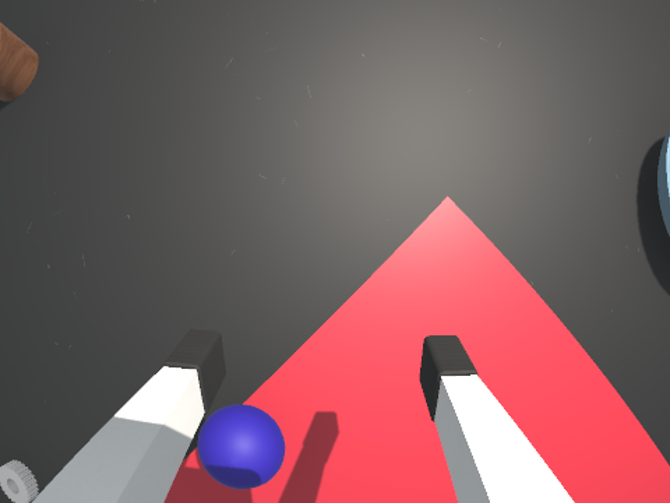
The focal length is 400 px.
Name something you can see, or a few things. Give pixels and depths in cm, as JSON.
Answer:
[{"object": "gear", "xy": [23, 479], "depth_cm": 17.6}, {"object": "ball", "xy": [240, 446], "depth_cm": 15.4}]

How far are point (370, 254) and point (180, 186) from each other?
108 millimetres

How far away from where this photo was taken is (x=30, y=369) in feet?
0.630

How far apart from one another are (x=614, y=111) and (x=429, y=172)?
151mm

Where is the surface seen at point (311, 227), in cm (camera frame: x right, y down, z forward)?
(-1.2, -1.2, 20.2)

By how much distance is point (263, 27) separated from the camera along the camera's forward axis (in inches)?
8.24

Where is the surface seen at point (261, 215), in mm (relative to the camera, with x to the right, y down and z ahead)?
(-38, -18, 202)

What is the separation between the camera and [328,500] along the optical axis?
192 mm

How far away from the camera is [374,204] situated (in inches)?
8.02

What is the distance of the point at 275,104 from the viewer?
206 millimetres

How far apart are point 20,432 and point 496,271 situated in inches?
12.62

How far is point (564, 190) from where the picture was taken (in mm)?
207

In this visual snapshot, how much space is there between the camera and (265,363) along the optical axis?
0.197 meters

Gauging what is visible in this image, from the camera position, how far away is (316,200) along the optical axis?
0.666ft

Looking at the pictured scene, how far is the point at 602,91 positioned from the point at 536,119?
0.223 feet
